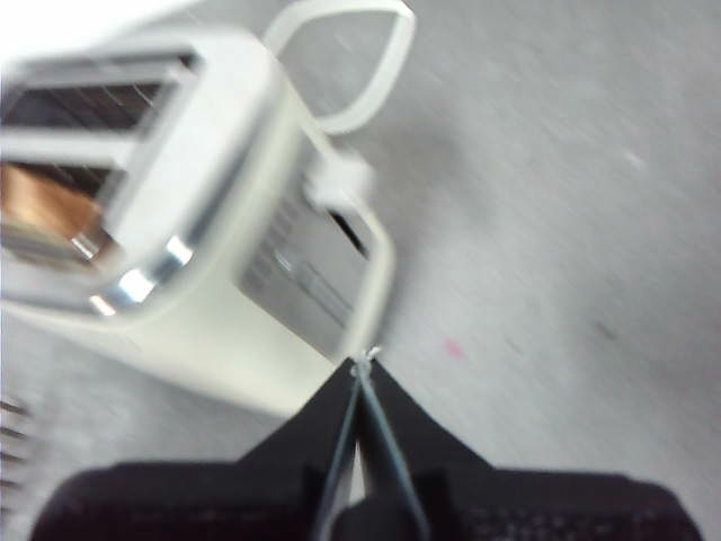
How far to the left or right of where the gripper is pointing is the bread @ <45, 207>? Measure in inches. Round it. Just the number. Use signs: + is right.
-5
How much distance separates the camera from the bread @ <45, 207>? Measure in inches. Round it. Just the number.
8
Please tell me if, in the camera image, the end effector must shift up or down to be aimed at the bread @ <45, 207>.
up
